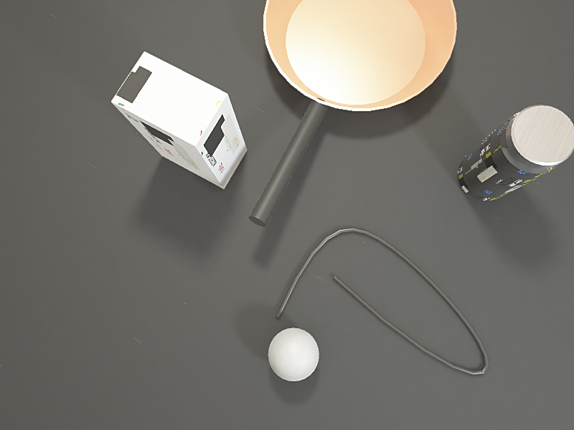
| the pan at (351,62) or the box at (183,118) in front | The box |
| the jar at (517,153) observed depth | 41.7 centimeters |
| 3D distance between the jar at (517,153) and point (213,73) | 38.5 centimeters |
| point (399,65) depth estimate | 58.6 centimeters |
